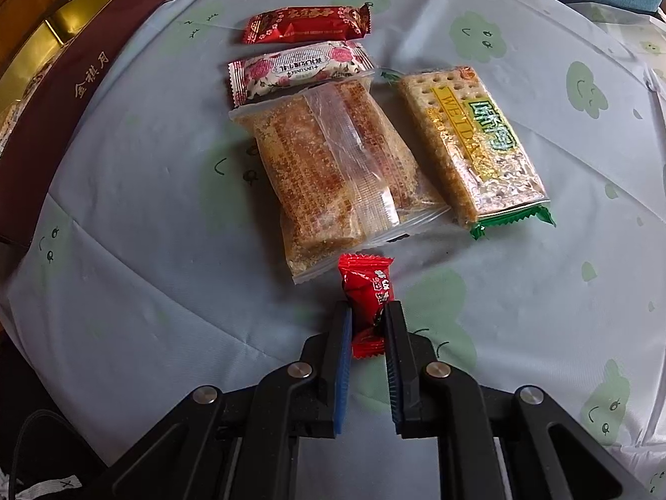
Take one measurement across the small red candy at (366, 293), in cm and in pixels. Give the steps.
Actual span ≈ 4.1 cm
Edges: (365, 254), (369, 358)
Apparent span = √((369 - 365)² + (358 - 254)²) = 104 px
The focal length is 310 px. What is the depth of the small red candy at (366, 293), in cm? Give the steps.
Distance from the camera = focal length · actual span / apparent span = 310 · 4.1 / 104 = 12.2 cm
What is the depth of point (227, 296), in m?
0.12
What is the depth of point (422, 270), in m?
0.13
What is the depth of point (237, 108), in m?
0.14
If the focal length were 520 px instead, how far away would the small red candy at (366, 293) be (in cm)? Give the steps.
Distance from the camera = focal length · actual span / apparent span = 520 · 4.1 / 104 = 20.5 cm
